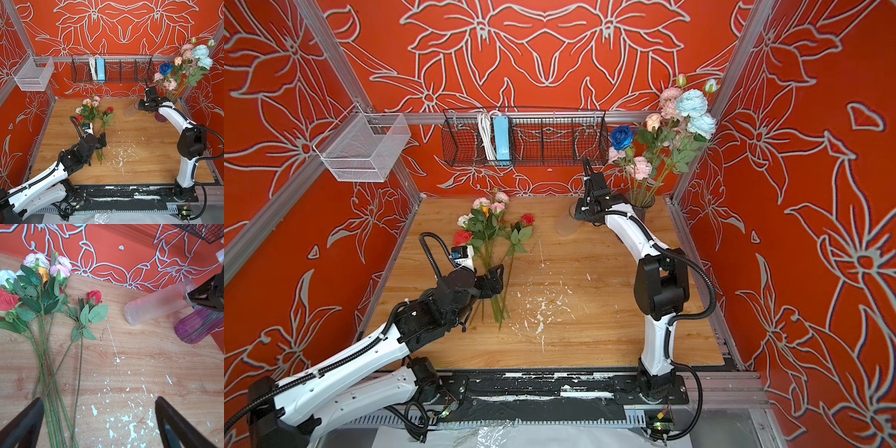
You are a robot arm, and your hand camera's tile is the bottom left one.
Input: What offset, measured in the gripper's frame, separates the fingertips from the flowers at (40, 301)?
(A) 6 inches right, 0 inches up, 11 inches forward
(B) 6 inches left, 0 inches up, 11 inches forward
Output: B
